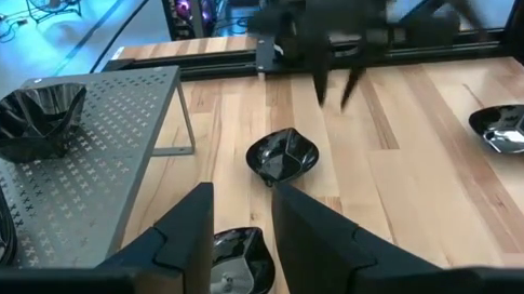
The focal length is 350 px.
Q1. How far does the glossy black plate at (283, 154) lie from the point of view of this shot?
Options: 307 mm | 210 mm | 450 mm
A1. 450 mm

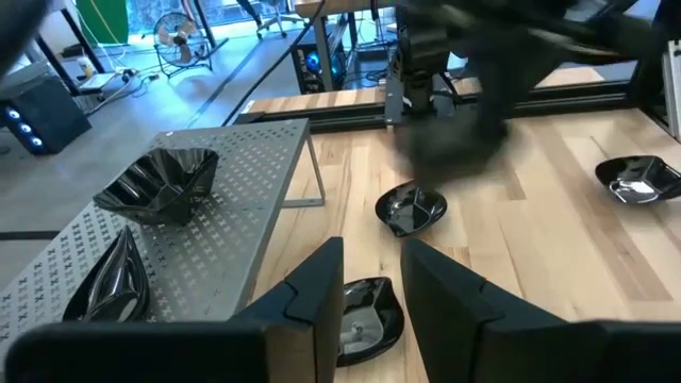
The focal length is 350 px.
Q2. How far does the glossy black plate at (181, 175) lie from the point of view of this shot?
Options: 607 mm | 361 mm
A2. 361 mm

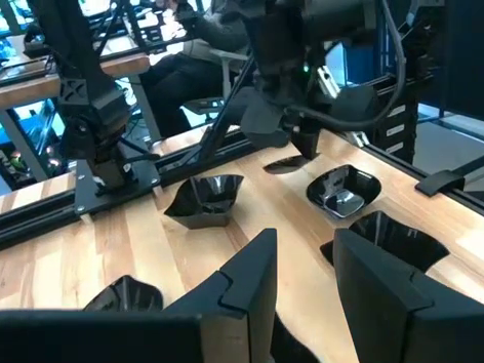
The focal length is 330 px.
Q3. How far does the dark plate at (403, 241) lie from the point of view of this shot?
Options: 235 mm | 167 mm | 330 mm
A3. 330 mm

